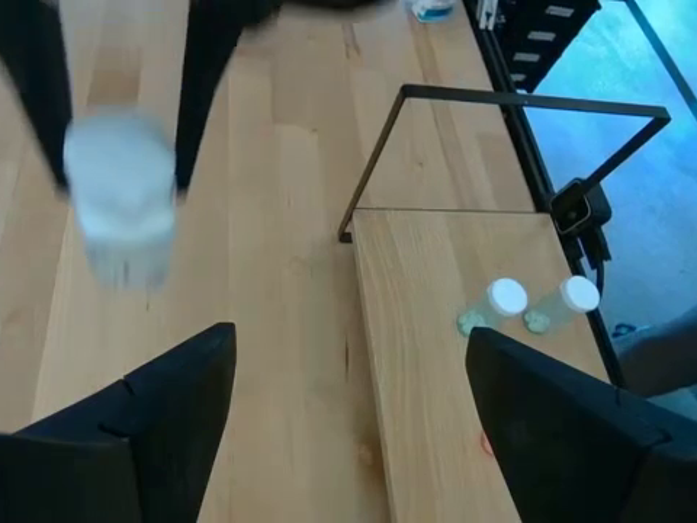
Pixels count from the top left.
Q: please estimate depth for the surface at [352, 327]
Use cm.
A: 41.0 cm
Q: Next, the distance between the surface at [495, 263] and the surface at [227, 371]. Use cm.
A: 36.3 cm
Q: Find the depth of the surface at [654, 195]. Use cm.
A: 185.4 cm
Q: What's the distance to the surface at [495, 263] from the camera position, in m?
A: 0.424 m
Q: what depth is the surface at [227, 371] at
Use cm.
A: 9.6 cm
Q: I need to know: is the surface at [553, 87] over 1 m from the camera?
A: Yes
